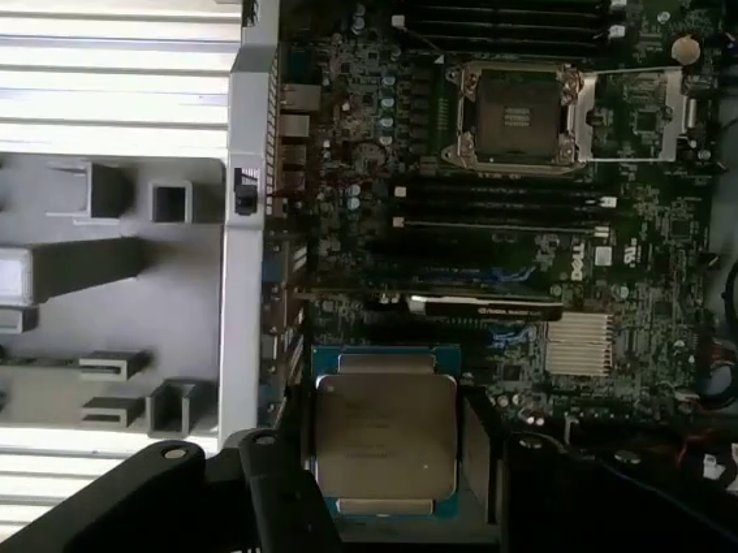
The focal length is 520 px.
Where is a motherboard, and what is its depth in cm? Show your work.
Location: (496, 185)
Opposite edges: (284, 202), (708, 210)
Span in the image = √((708 - 284)² + (210 - 202)²) = 424 px
Actual span ≈ 30.1 cm
Distance from the camera = focal length × actual span / span in the image = 520 × 30.1 / 424 = 36.9 cm
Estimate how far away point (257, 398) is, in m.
0.222
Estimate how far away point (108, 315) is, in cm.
39.0
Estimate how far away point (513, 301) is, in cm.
29.8
